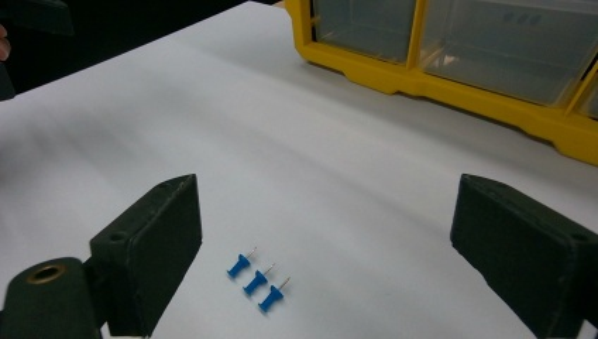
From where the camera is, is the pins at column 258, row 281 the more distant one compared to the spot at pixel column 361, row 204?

No

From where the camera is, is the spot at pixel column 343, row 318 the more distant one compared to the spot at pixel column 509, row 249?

Yes

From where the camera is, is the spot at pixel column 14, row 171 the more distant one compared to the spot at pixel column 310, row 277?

Yes

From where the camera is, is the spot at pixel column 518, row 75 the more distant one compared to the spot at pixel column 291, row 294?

Yes

